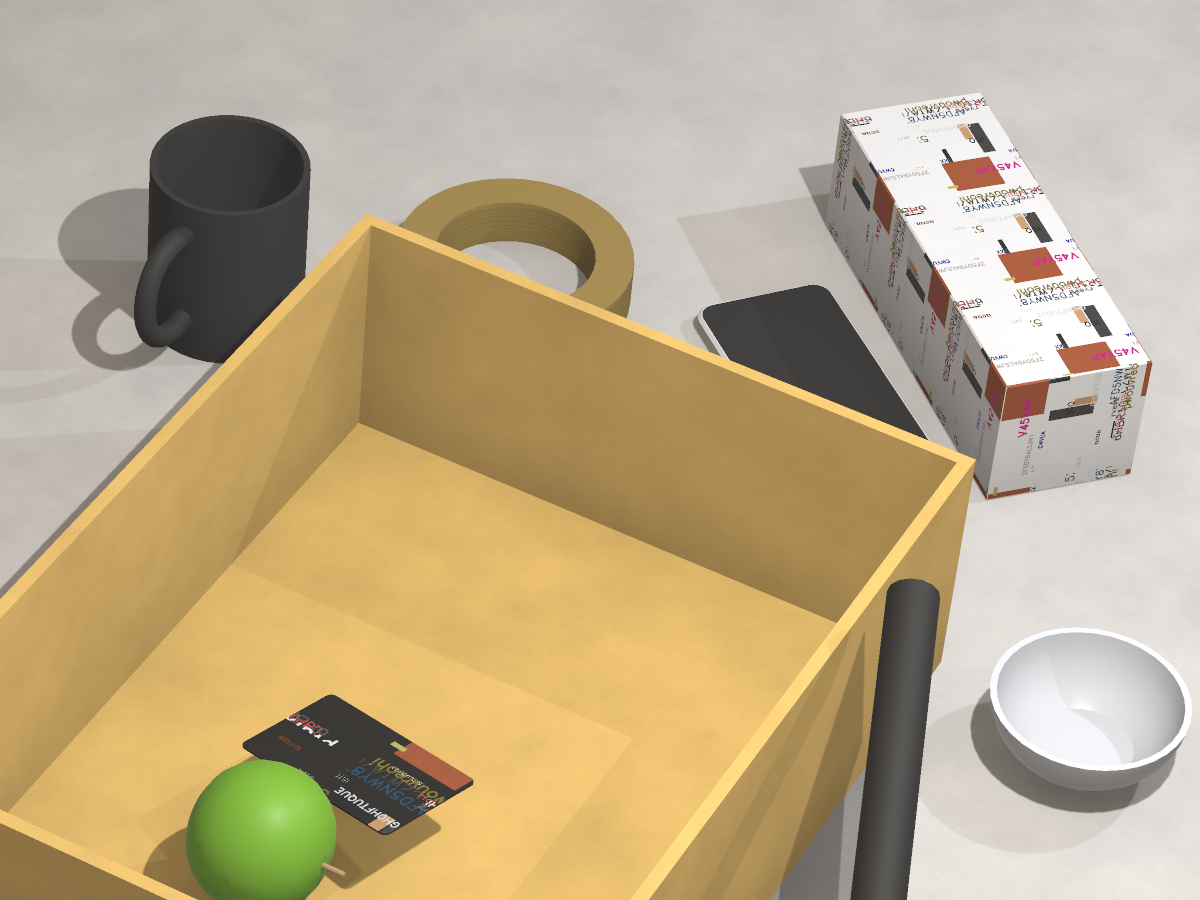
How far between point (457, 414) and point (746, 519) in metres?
0.146

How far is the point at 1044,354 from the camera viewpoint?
89.46 inches

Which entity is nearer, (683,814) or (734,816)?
(734,816)

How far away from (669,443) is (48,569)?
1.016ft

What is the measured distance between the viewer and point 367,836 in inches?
82.90

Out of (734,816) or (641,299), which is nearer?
(734,816)

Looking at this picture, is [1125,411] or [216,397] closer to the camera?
[216,397]

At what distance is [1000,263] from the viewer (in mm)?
2318

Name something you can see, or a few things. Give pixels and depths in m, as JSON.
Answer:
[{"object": "card", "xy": [360, 763], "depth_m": 2.091}, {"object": "box", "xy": [987, 295], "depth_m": 2.300}]

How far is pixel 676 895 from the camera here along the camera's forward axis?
1.965m

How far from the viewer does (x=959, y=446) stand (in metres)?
2.319

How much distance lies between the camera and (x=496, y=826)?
211.6 cm

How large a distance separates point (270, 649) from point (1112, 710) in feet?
1.210

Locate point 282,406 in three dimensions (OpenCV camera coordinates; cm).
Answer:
(-14.0, -1.9, 220.8)

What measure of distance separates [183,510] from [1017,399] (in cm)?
38.6

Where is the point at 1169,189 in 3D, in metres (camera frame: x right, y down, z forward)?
(0.282, -0.129, 2.482)

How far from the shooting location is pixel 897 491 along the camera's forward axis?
216.1cm

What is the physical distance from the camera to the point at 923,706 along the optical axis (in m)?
2.009
